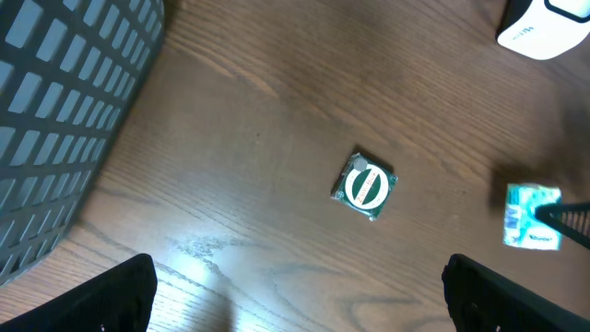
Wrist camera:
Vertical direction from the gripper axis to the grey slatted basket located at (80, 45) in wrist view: up
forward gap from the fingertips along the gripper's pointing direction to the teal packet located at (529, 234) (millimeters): 226
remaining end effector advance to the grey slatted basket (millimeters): 155
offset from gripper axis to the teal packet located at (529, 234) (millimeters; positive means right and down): 291, 168
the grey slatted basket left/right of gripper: left
